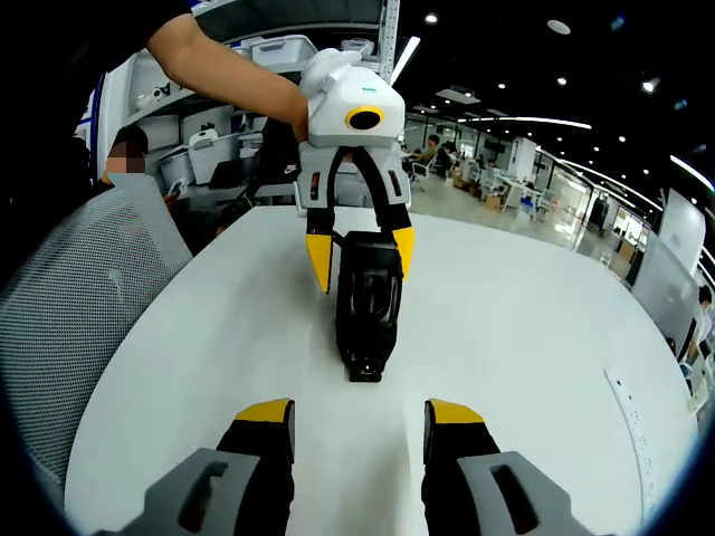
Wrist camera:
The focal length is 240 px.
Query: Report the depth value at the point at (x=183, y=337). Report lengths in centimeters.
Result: 17.2 cm.
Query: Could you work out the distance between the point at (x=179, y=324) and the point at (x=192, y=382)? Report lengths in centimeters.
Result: 7.6 cm.
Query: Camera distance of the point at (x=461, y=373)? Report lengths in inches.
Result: 7.0 in.
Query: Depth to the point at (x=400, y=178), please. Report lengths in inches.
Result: 7.6 in.
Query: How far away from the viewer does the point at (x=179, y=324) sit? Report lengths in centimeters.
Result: 18.3 cm.
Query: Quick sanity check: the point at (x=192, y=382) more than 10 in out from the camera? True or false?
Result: False.
